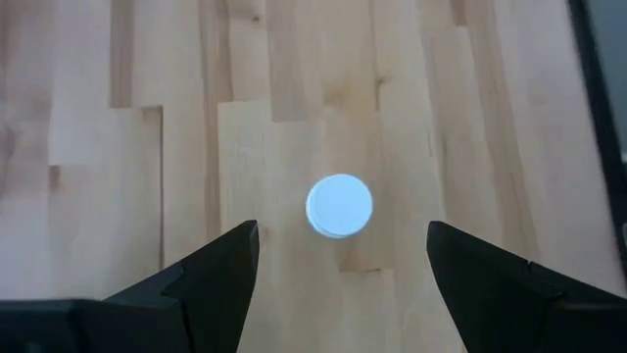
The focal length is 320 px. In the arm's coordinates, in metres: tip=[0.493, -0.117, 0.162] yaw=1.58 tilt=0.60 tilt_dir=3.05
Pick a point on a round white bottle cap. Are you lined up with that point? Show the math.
Round white bottle cap: at (338, 206)
Where the gripper would land if lowered straight down: (318, 248)
Error right in the image ≈ 0.006 m
Error up in the image ≈ 0.021 m
Image right, in the arm's axes = (cos(yaw), sin(yaw)) = (cos(1.58), sin(1.58)) = (-0.009, 1.000)
Image up, in the arm's axes = (-sin(yaw), cos(yaw)) = (-1.000, -0.009)
Move = error right × image right + error up × image up = 0.006 × (-0.009, 1.000) + 0.021 × (-1.000, -0.009) = (-0.021, 0.006) m
Goal = tip + move = (0.493, -0.117) + (-0.021, 0.006) = (0.472, -0.111) m
Distance to move = √((-0.021)² + 0.006²) = 0.022 m
Lined up (within 0.02 m)? 0.022 ≥ 0.02, so no
